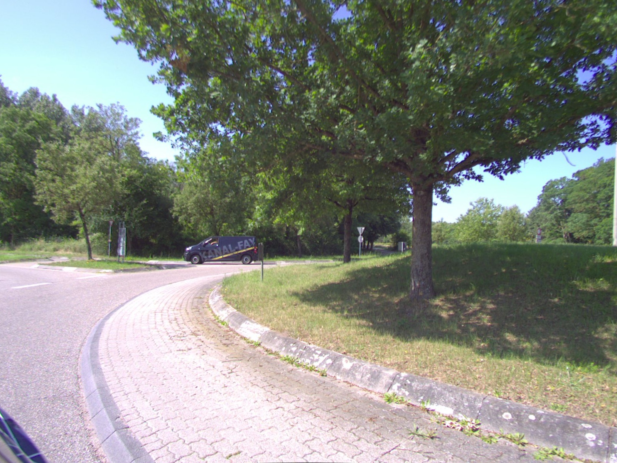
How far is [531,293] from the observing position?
614cm

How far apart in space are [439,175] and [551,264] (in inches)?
141

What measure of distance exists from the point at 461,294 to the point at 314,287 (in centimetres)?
417

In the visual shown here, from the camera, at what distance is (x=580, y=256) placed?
8057mm

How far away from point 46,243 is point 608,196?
251 feet

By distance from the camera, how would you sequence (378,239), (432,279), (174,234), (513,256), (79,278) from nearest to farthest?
(432,279) < (513,256) < (79,278) < (174,234) < (378,239)

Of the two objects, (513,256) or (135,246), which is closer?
(513,256)

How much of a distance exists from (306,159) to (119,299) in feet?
20.3

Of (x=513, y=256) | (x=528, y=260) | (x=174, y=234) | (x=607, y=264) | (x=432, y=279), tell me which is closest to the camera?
(x=432, y=279)

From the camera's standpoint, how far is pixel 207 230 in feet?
117

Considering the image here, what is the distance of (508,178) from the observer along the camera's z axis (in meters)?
6.77

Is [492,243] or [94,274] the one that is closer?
[492,243]

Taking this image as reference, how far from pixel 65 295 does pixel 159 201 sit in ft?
80.6

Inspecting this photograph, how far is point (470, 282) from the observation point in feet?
23.7

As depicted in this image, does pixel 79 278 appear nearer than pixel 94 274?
Yes

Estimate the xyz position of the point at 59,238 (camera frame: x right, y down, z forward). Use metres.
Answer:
(-25.07, 0.68, 38.79)

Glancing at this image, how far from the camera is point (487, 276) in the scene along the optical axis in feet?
24.4

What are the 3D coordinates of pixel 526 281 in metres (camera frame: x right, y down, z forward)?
(3.85, 0.85, 6.78)

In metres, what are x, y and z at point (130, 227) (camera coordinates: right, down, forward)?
(-14.35, -0.34, 30.92)

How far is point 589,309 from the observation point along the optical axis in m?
5.35

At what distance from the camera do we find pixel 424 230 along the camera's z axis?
6.68 meters

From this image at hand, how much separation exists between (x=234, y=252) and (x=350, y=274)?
15430mm

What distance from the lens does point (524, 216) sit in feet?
132
